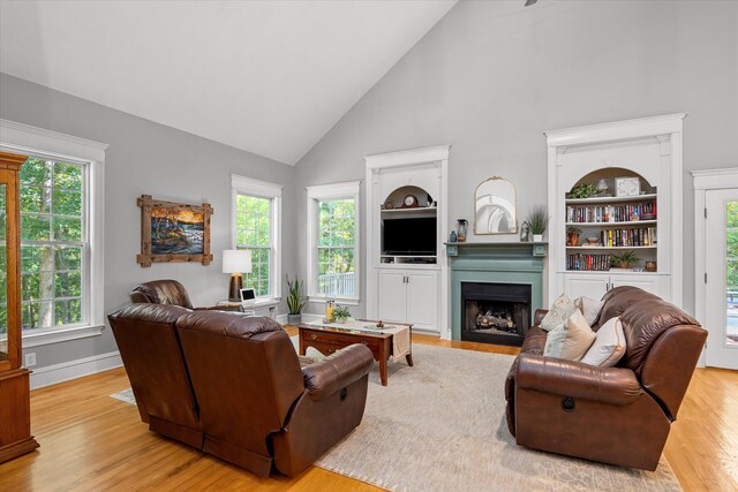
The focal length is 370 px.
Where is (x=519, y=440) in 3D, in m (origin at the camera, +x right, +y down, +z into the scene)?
(0.95, 1.23, 2.33)

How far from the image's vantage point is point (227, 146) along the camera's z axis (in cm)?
558

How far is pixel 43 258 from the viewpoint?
3697 mm

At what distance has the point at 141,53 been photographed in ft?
12.5

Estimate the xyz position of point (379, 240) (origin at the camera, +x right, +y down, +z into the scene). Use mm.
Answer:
(178, -94, 6027)

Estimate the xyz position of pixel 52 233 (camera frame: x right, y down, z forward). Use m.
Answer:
(-3.21, -0.13, 3.76)

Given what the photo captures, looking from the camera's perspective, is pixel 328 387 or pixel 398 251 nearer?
pixel 328 387

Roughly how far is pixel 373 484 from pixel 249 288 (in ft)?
13.4

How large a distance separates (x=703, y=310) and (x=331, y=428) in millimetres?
4442

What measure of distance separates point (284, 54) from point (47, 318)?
13.1 ft

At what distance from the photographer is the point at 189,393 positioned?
7.45 feet

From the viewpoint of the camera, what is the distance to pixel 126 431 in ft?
8.77

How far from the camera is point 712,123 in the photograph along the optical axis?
4.16 meters

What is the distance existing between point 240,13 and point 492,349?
500 centimetres

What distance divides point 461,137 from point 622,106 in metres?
1.97

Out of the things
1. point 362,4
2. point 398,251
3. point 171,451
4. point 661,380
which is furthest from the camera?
point 398,251

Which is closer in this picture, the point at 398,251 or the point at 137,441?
the point at 137,441

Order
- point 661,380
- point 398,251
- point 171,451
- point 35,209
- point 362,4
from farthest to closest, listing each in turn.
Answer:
point 398,251 > point 362,4 > point 35,209 > point 171,451 > point 661,380

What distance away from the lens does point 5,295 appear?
7.93 ft

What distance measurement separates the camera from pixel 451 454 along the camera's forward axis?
2336 mm

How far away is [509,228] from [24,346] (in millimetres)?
5566

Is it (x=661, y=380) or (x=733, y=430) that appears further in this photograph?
(x=733, y=430)

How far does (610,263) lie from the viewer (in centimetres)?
471
